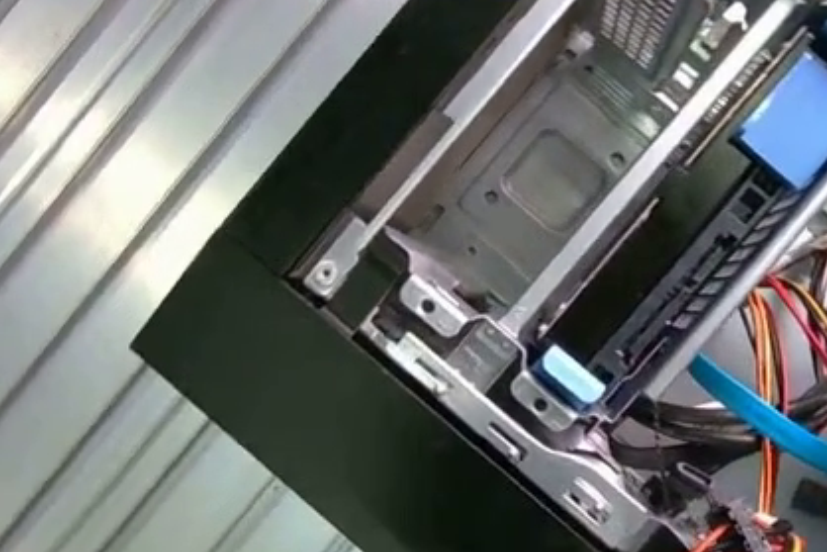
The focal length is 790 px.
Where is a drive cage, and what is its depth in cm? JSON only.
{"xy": [543, 184], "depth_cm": 34.4}
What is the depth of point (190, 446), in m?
0.359
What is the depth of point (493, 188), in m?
0.343
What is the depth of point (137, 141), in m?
0.353
